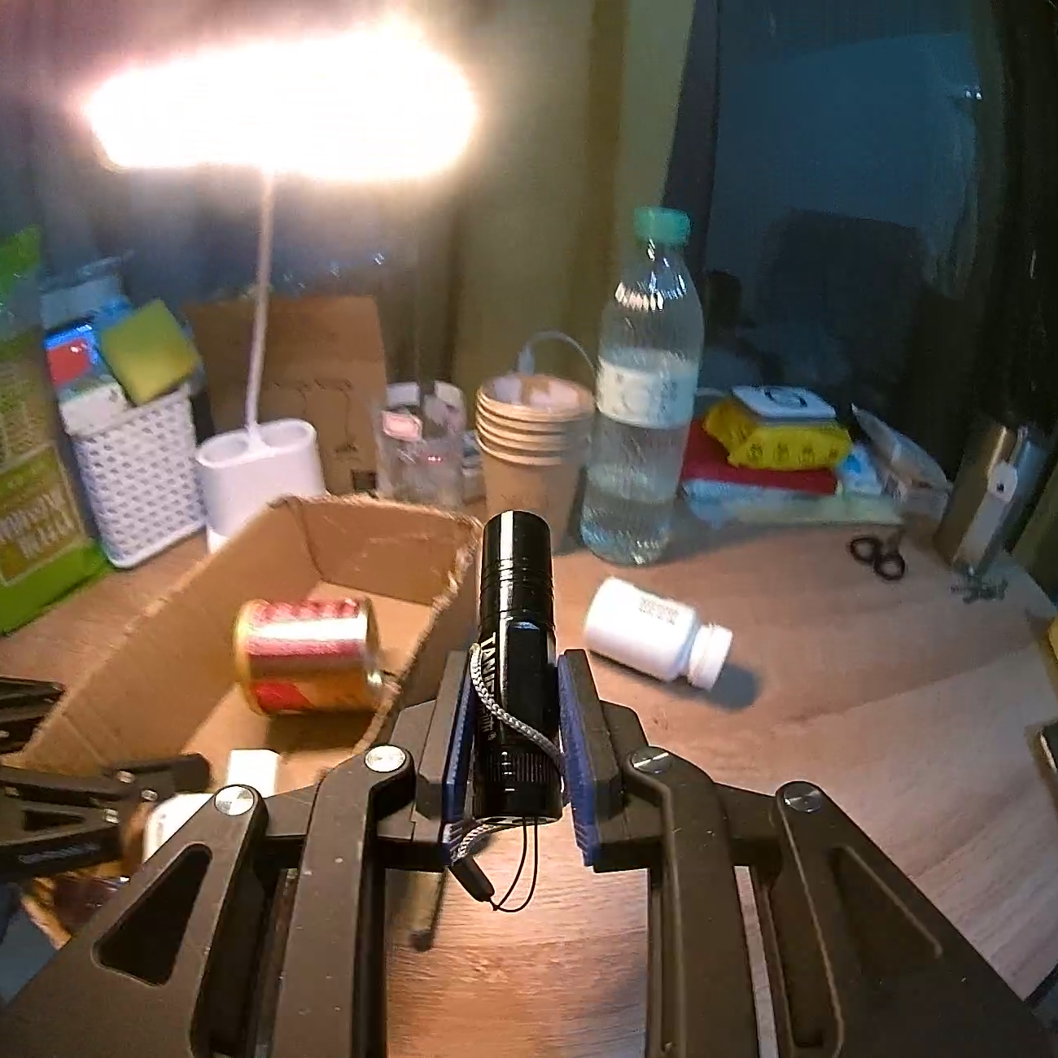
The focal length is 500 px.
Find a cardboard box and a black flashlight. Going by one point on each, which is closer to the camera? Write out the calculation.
Cardboard box: at (325, 354), depth ≈ 32.3 cm
Black flashlight: at (519, 784), depth ≈ 9.6 cm
Depths: 9.6 < 32.3
Answer: black flashlight
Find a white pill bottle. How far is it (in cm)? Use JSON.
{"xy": [659, 637], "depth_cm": 24.4}
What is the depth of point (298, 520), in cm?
28.2
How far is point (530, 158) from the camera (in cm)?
33.4
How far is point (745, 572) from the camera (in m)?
0.345
